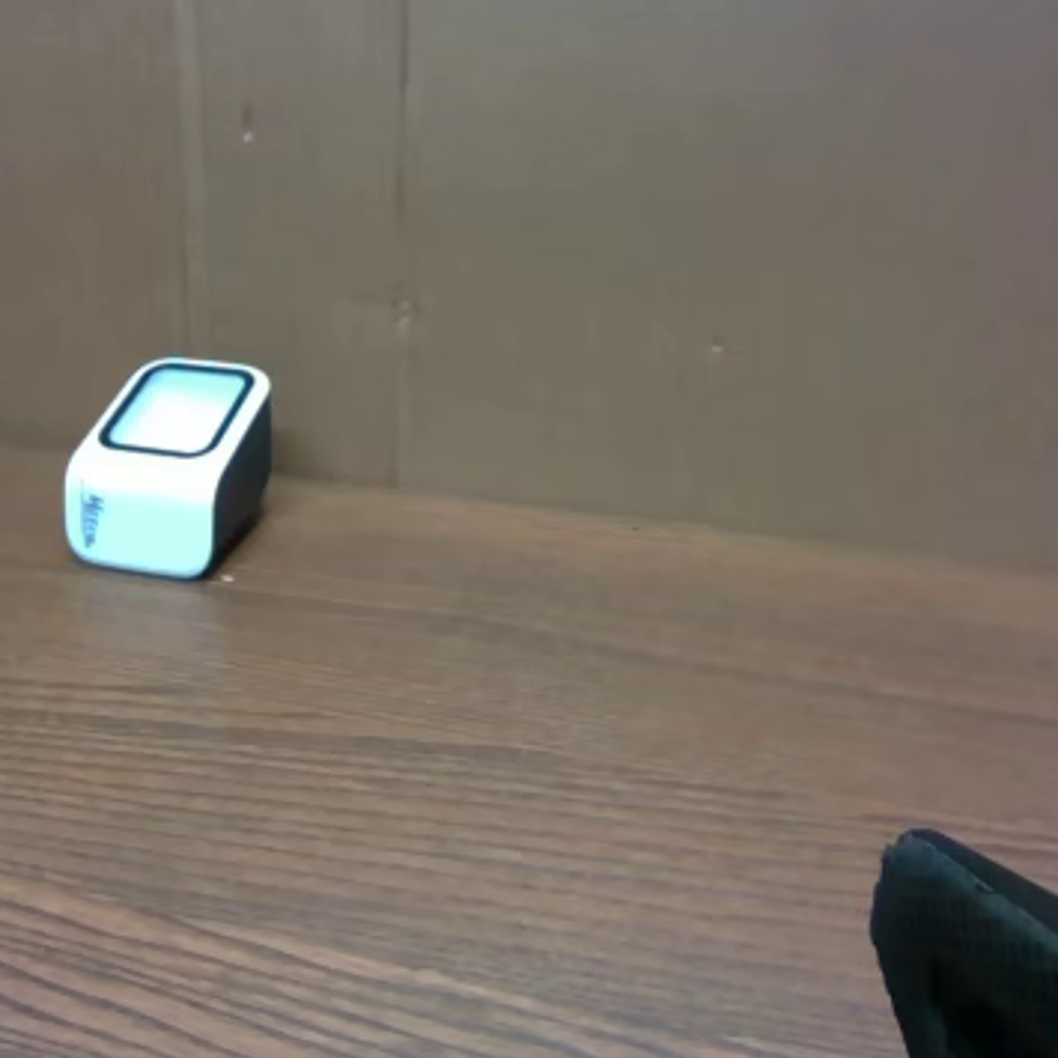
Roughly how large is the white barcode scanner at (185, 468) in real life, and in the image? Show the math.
Real span ~ 11.0 cm
Opposite edges: (74, 458), (267, 476)
Span in pixels = sqrt((267 - 74)**2 + (476 - 458)**2) = 194 px
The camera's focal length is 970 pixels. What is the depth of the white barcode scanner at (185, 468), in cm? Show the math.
Depth = focal length * real span / span in pixels = 970 * 11.0 / 194 = 55.0 cm
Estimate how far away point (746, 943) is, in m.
0.319
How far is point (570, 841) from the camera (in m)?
0.360
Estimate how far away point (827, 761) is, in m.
0.407
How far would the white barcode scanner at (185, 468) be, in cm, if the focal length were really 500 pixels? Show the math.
Depth = focal length * real span / span in pixels = 500 * 11.0 / 194 = 28.4 cm
